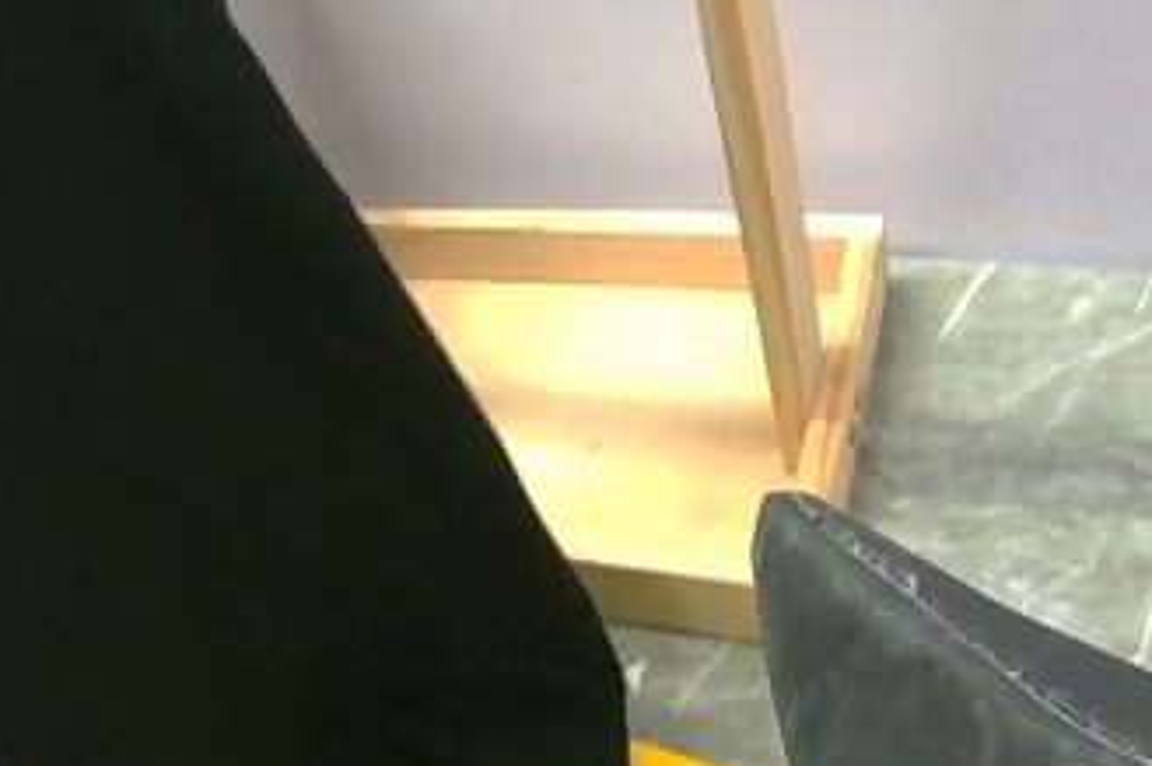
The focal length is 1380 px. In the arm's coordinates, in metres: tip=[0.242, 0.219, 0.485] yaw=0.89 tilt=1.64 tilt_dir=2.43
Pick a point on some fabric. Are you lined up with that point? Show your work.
Fabric: pixel (22, 250)
Spot straight below the gripper: below the picture
Gap right in the picture: about -0.135 m
Gap up in the picture: about 0.187 m
Picture right, in the arm's axes = (cos(yaw), sin(yaw)) = (cos(0.89), sin(0.89)) = (0.629, 0.777)
Picture up, in the arm's axes = (-sin(yaw), cos(yaw)) = (-0.777, 0.629)
Move = gap right * picture right + gap up * picture up = -0.135 * (0.629, 0.777) + 0.187 * (-0.777, 0.629) = (-0.230, 0.013) m
New position = tip + move = (0.242, 0.219) + (-0.230, 0.013) = (0.012, 0.232) m
Distance to move = sqrt((-0.230)^2 + 0.013^2) = 0.230 m
Lined up (within 0.02 m)? 0.230 >= 0.02, so no
